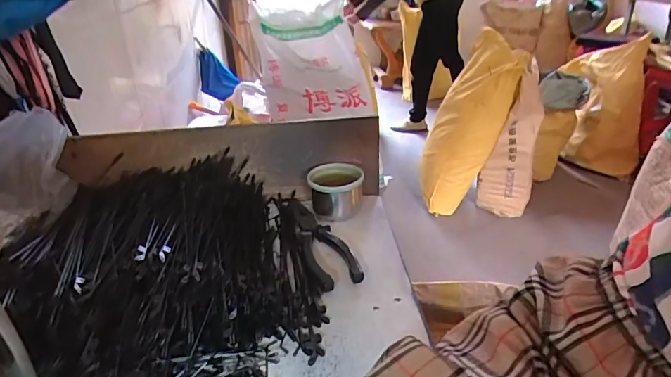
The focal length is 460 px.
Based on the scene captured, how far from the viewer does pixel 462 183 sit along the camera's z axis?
6.383 ft

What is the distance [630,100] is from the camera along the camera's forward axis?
7.611 ft

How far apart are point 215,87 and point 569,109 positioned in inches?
73.59

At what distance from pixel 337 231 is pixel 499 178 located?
1.603 metres

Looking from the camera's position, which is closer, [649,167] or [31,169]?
[31,169]

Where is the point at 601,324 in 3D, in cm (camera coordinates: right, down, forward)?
(15.4, 7.9, 26.4)

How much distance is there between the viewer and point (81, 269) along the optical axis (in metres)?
0.405

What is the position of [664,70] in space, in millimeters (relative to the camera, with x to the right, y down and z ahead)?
(1626, -582, 2252)

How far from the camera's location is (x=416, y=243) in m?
1.861

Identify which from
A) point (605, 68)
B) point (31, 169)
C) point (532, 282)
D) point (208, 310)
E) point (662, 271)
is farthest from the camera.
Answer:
point (605, 68)

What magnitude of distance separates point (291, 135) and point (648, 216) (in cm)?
141.5

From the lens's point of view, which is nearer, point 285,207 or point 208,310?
point 208,310

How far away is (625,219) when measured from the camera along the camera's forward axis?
1579 millimetres

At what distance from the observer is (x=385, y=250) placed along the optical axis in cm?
52.5

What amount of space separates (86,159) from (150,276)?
0.277 metres

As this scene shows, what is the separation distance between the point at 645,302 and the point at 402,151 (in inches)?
106.18

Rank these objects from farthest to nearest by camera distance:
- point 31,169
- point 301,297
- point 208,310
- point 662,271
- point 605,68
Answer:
point 605,68 → point 31,169 → point 301,297 → point 208,310 → point 662,271

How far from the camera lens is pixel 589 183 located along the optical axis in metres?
2.160

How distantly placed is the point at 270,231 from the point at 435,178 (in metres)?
1.596

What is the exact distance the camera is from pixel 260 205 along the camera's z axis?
0.601m

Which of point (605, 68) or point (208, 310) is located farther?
point (605, 68)

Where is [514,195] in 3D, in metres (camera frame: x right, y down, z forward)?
(0.776, 0.029, 1.974)

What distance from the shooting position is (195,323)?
0.389 m
